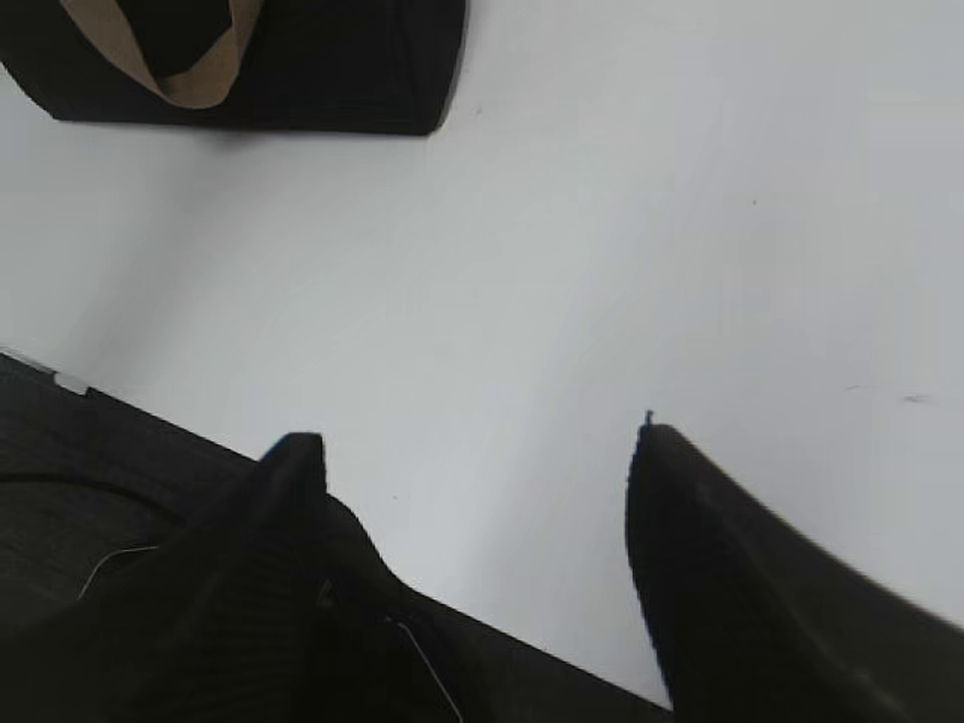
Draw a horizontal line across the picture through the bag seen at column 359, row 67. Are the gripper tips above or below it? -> below
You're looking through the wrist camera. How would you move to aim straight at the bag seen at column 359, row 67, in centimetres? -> left by 5.6 centimeters, up by 4.0 centimeters
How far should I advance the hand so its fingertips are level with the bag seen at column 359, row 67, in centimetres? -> around 31.4 centimeters
